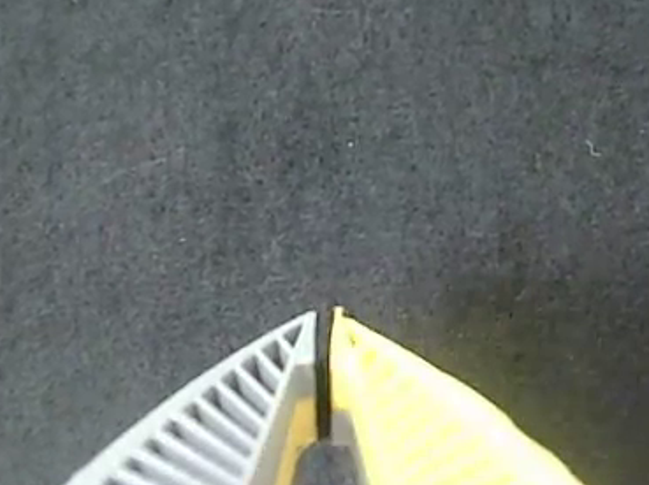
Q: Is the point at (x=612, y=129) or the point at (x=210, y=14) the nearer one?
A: point at (x=612, y=129)
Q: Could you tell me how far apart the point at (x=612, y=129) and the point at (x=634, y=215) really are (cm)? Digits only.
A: 1.7
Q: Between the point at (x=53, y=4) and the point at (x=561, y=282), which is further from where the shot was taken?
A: point at (x=53, y=4)
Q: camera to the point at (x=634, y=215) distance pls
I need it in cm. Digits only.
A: 14.2
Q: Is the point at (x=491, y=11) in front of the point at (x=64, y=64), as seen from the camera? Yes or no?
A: yes
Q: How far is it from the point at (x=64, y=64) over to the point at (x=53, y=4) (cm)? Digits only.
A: 1.5
